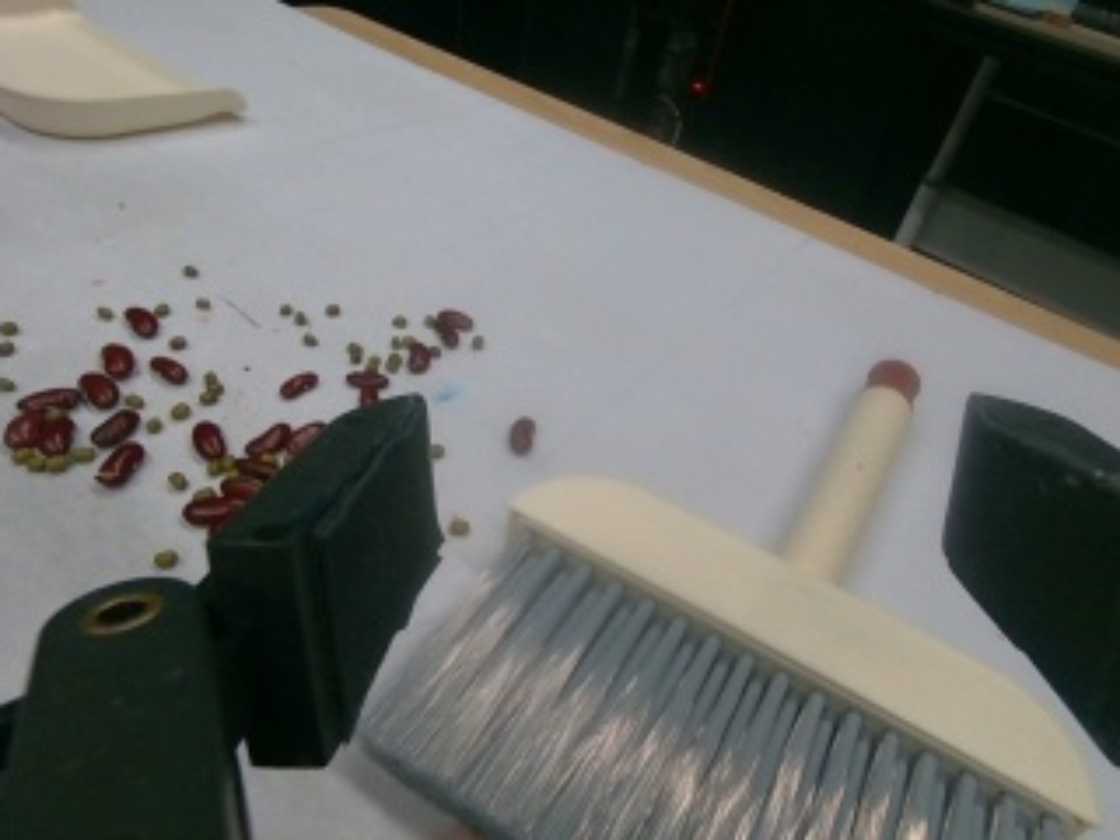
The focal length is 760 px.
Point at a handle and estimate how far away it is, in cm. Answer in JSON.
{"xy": [827, 533], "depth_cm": 25.2}
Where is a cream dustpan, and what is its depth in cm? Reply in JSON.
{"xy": [12, 54], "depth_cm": 41.5}
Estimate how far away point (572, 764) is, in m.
0.167
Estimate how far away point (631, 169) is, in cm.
47.6
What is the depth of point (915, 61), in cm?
156.3
